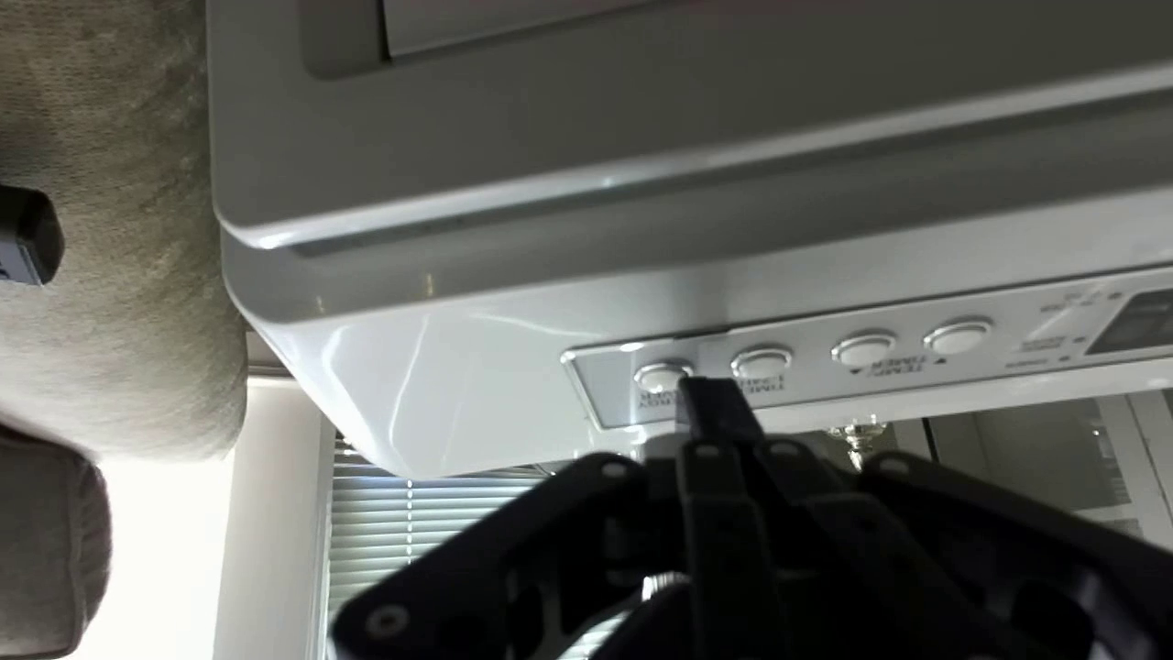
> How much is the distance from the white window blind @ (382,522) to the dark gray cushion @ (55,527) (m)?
0.543 metres
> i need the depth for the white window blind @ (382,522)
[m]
1.145 metres
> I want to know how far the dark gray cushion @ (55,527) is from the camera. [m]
0.642 metres
